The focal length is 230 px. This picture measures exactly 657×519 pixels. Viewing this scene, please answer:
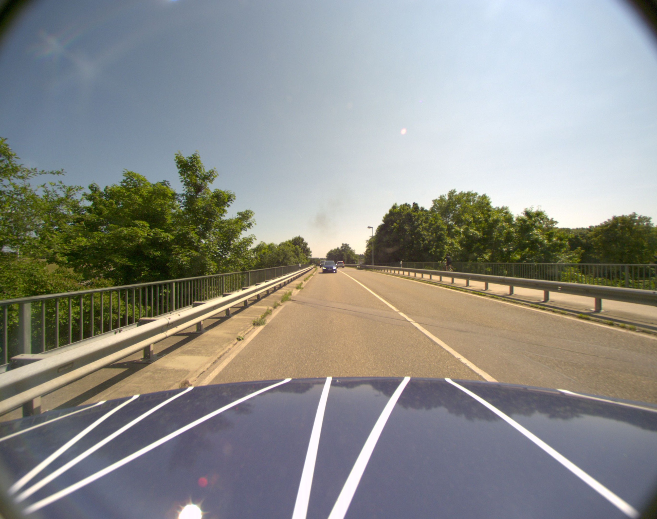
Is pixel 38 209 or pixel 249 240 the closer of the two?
pixel 38 209

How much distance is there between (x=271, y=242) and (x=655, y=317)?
52.3m

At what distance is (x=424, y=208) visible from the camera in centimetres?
4077

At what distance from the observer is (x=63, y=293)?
16.7ft

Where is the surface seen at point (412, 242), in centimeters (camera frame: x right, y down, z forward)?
(1293, -307, 3602)

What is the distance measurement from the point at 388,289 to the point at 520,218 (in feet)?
54.7

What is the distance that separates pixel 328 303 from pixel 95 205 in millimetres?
21568

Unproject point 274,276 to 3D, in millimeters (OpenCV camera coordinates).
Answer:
(-3638, 934, 15272)

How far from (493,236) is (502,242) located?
8.44ft

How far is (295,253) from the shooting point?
48.0 meters

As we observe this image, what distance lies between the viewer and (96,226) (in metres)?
4.50

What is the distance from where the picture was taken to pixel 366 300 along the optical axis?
29.2 feet

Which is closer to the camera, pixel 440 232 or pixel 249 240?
pixel 249 240

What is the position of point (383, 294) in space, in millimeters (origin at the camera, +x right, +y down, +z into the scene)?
(2396, 1430, 10215)

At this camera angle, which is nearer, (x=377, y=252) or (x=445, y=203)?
(x=377, y=252)

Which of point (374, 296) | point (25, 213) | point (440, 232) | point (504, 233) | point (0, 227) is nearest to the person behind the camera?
point (0, 227)

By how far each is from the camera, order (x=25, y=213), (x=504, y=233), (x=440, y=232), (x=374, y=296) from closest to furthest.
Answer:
(x=25, y=213)
(x=374, y=296)
(x=504, y=233)
(x=440, y=232)

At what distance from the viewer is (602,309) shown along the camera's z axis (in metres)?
6.18

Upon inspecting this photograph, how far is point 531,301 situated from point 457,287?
12.2 feet

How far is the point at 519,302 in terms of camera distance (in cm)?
728

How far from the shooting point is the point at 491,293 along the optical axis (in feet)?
30.1

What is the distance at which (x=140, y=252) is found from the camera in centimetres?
879

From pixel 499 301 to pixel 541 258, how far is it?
14.7 m
